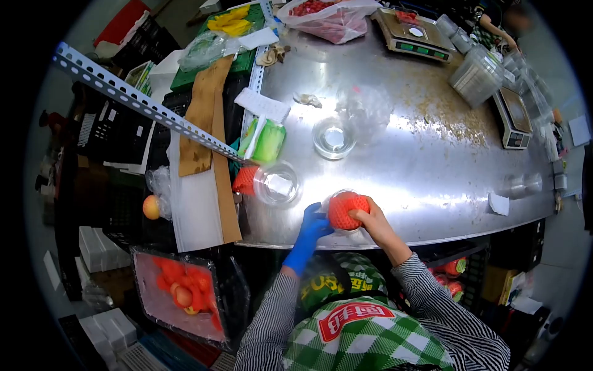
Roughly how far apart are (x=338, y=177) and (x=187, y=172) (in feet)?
1.490

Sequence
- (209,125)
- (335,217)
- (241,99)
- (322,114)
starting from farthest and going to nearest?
(322,114) > (241,99) > (209,125) > (335,217)

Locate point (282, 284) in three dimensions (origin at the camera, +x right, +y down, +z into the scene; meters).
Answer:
(-0.055, 0.198, 0.351)

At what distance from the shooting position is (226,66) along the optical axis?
508 mm

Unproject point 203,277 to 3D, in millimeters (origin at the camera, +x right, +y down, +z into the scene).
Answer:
(-411, 347, 592)

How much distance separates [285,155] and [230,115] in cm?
22.2

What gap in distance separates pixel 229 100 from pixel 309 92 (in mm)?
269

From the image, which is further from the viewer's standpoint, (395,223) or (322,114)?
(322,114)

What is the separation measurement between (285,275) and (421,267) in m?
0.292

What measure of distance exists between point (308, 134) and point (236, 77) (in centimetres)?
32.9

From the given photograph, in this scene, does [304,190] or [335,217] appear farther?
[304,190]

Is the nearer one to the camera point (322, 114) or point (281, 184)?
point (281, 184)

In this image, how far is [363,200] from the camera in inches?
15.68

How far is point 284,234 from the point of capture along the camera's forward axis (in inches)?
21.03

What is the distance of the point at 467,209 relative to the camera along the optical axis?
0.516 meters

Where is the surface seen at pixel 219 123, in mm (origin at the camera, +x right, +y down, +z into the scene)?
(-262, -187, 484)

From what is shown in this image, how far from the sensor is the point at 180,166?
483mm

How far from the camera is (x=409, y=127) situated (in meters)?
0.562

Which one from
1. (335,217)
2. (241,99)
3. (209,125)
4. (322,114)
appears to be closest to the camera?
(335,217)

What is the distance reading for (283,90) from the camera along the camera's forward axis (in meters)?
0.591

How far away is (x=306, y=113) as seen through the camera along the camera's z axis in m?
0.582

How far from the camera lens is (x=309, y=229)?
0.395 metres

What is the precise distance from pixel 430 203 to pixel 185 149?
803mm
